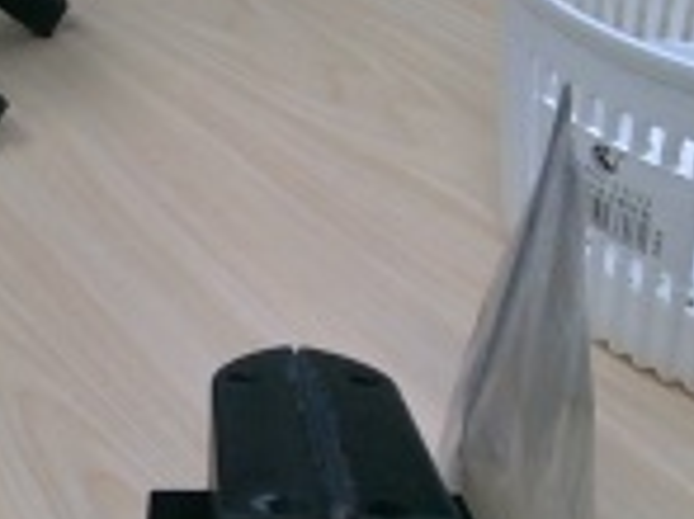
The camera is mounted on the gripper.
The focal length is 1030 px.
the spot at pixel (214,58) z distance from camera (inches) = 17.6
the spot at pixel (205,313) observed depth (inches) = 12.9
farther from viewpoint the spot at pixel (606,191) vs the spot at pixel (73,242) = spot at pixel (73,242)
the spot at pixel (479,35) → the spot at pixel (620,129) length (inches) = 7.8
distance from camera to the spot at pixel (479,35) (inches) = 17.3
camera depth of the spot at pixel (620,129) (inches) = 9.9
